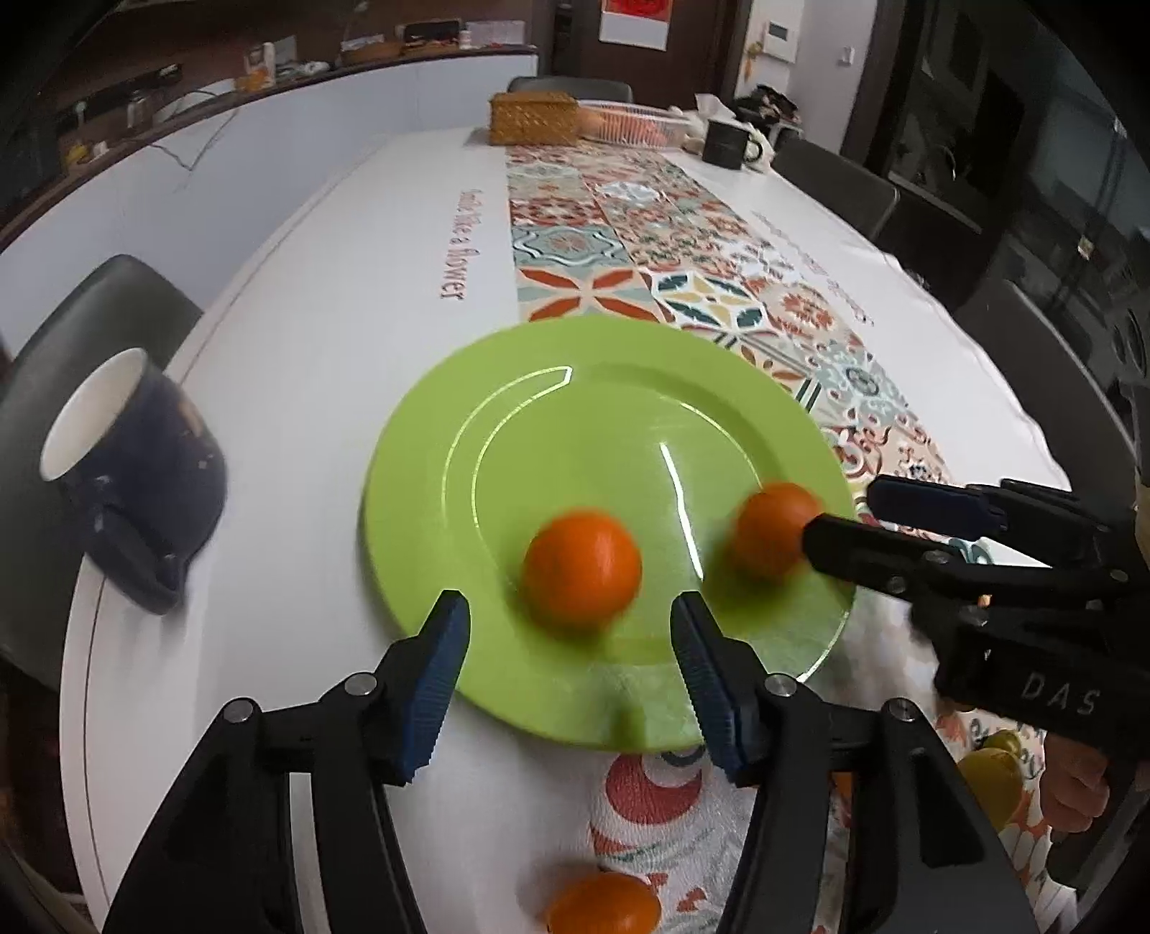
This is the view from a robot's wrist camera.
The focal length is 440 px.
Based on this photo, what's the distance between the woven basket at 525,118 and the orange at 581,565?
80.4cm
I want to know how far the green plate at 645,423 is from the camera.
21.8cm
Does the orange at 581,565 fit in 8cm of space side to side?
yes
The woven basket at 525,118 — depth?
56.9cm
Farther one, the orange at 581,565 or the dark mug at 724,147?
the dark mug
